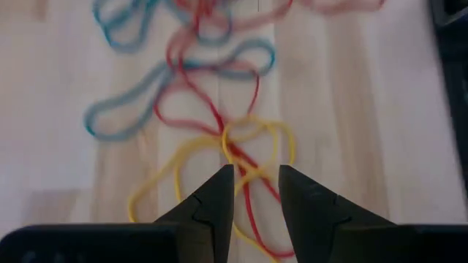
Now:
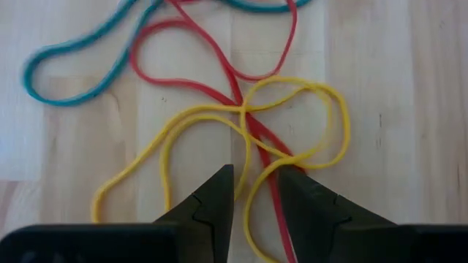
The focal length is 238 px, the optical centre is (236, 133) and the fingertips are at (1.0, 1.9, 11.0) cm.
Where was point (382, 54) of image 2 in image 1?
[314, 104]
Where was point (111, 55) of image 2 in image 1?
[142, 105]
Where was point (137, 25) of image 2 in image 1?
[159, 87]
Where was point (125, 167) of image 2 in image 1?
[149, 181]
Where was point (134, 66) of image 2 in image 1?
[157, 112]
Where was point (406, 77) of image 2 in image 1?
[330, 119]
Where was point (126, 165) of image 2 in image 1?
[150, 180]
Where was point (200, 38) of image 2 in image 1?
[199, 95]
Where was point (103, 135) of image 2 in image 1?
[136, 160]
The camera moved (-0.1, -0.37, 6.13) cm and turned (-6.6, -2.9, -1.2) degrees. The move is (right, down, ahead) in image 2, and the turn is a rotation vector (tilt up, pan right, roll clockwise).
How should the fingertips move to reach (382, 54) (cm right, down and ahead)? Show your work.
Same point in image 1: (314, 104)
Lens distortion: small
Without the rotation = (314, 104) rotated by (6.6, 2.9, 1.2) degrees = (330, 77)
Disparity in x = 330 - 382 = -52 px
Pixels from centre = 330 - 236 = 94 px
Depth = (focal length * move right - pixels from centre * move ahead) / disparity = (238 * (-0.1) - 94 * 6.13) / (-52) = (-23.8 - 576.22) / (-52) = -600.02 / (-52) = 11.5 cm
Right of the camera: about 7.2 cm
Down from the camera: about -3.9 cm
From the fingertips = (right, down, depth) - fingertips = (7.2, -3.9, 11.5) - (1.0, 1.9, 11.0) = (6.2, -5.8, 0.5) cm
If I closed now, would that point be between the fingertips? no
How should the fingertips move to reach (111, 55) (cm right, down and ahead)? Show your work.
Same point in image 1: (142, 105)
Lens distortion: small
Without the rotation = (142, 105) rotated by (6.6, 2.9, 1.2) degrees = (155, 76)
Disparity in x = 155 - 111 = 44 px
Pixels from centre = 155 - 236 = -81 px
Depth = (focal length * move right - pixels from centre * move ahead) / disparity = (238 * (-0.1) - (-81) * 6.13) / 44 = (-23.8 - (-496.53)) / 44 = 472.73 / 44 = 10.7 cm
Right of the camera = (x - centre x) * depth / focal length = (111 - 236) * 10.7 / 238 = -5.6 cm
Down from the camera = (y - centre y) * depth / focal length = (55 - 133) * 10.7 / 238 = -3.5 cm
From the fingertips = (right, down, depth) - fingertips = (-5.6, -3.5, 10.7) - (1.0, 1.9, 11.0) = (-6.6, -5.4, -0.3) cm
If I closed now, would that point be between the fingertips? no
